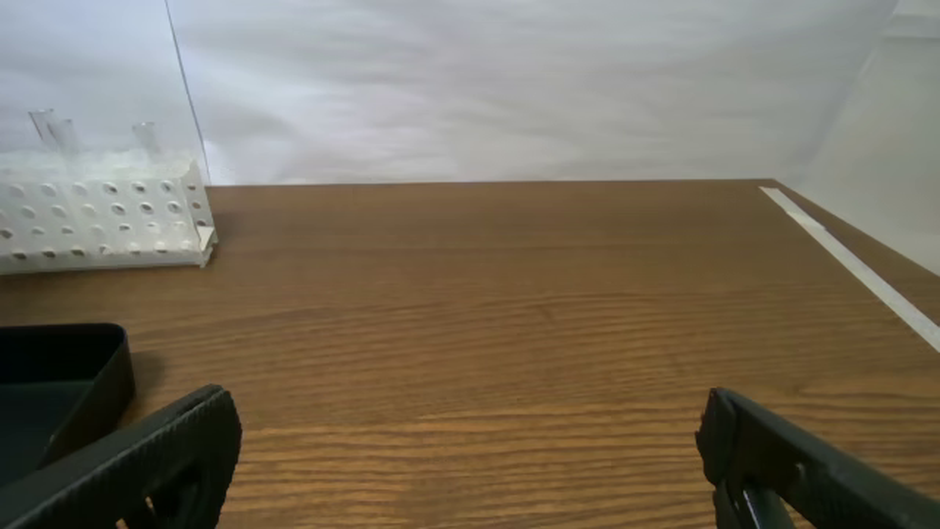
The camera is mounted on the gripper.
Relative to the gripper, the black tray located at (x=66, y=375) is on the left.
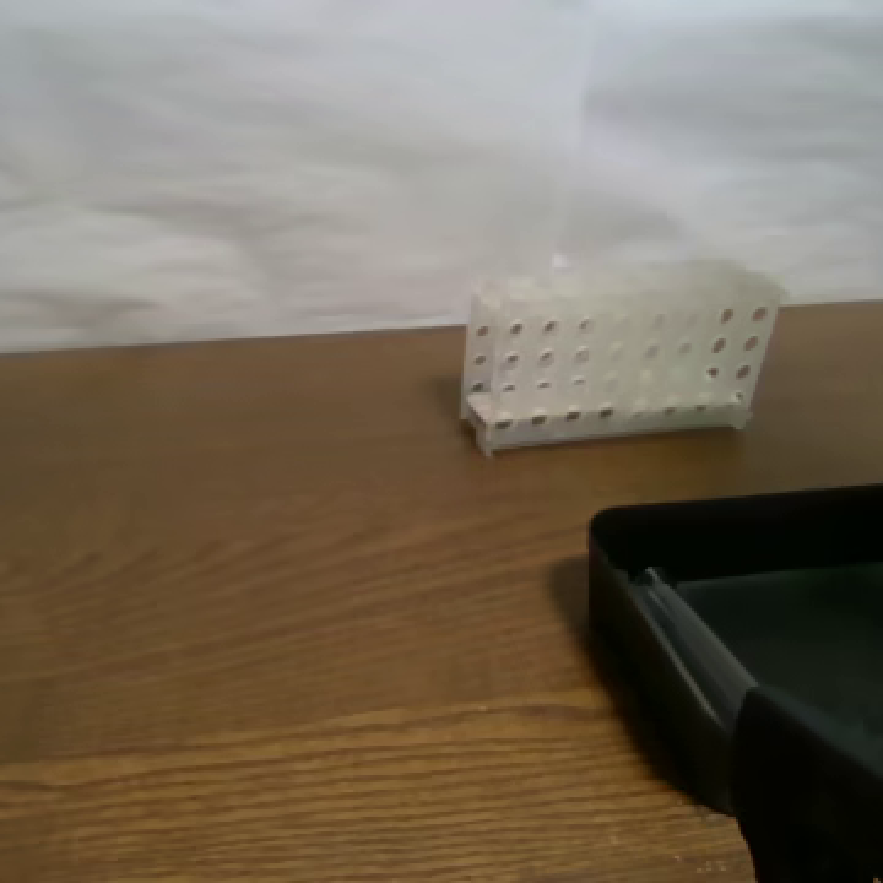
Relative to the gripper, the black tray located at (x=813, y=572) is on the right.
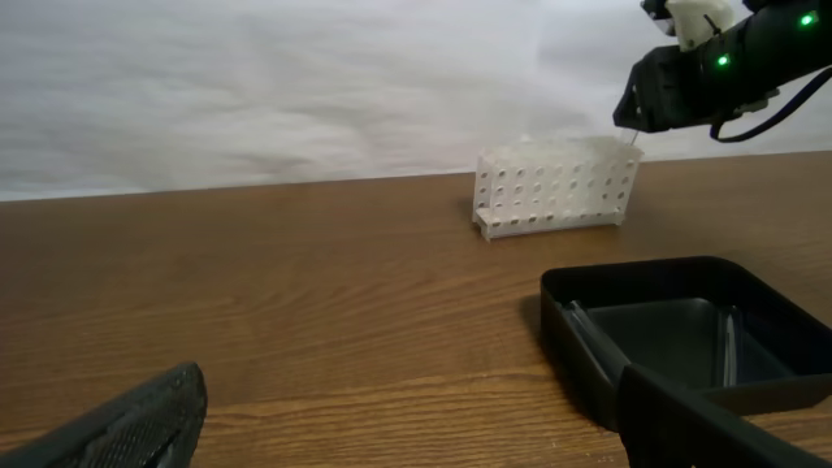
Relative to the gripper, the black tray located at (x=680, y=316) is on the right.
